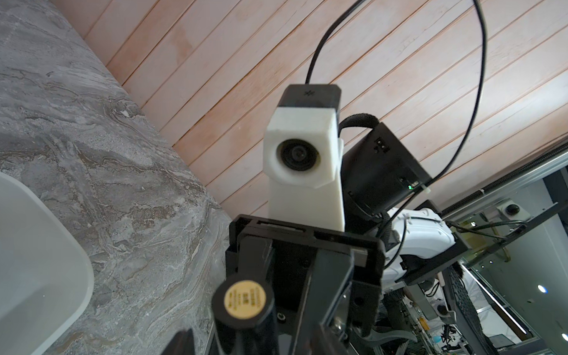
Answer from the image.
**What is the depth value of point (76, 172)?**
35.0 cm

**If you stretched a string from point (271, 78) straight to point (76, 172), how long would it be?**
43.7 cm

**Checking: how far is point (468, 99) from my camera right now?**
64.5 cm

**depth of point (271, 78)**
61.9 cm

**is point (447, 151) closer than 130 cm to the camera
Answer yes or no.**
Yes

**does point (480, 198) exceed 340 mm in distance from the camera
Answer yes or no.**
Yes

